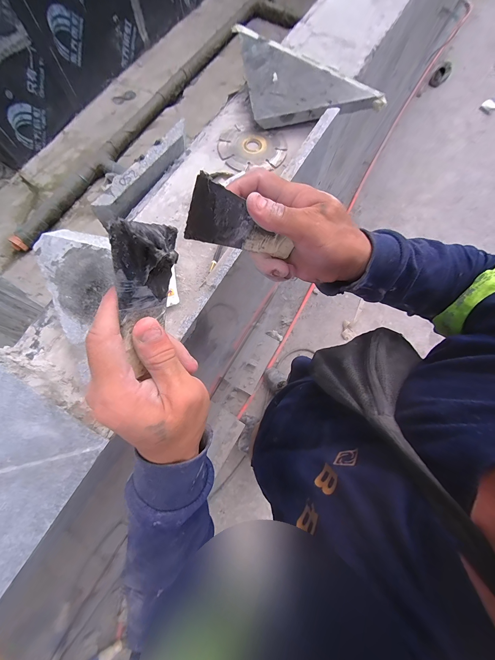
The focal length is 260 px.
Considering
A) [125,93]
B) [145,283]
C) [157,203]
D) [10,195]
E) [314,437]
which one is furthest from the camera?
[125,93]

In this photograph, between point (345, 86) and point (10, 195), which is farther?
point (10, 195)

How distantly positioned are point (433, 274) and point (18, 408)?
45.0cm

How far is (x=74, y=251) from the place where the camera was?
12.85 inches

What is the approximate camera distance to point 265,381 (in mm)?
1406

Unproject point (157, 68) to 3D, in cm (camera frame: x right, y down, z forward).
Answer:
(-68.9, -199.7, 196.0)

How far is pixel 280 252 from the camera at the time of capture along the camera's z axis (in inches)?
9.90

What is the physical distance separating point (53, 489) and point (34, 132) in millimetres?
2363

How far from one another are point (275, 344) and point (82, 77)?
7.326 feet

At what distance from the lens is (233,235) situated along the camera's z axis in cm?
23.5

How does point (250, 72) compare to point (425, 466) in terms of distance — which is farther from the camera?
point (250, 72)

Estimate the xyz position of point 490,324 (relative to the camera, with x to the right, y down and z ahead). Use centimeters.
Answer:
(24.2, -0.5, 25.5)

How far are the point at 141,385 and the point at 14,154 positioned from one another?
92.86 inches

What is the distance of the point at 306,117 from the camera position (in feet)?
1.326

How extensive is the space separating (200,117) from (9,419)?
2.413m

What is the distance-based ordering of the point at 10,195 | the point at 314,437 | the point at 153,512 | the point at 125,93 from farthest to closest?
the point at 125,93, the point at 10,195, the point at 314,437, the point at 153,512

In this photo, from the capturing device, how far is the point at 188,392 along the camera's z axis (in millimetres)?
170

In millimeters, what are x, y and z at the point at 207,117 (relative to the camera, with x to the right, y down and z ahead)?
(-308, -1621, 1958)

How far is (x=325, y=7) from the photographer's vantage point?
50.9cm

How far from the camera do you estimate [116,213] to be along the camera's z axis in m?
0.358

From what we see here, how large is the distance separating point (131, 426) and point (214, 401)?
1.217 meters

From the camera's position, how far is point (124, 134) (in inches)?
67.90

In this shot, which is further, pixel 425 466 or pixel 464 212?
pixel 464 212
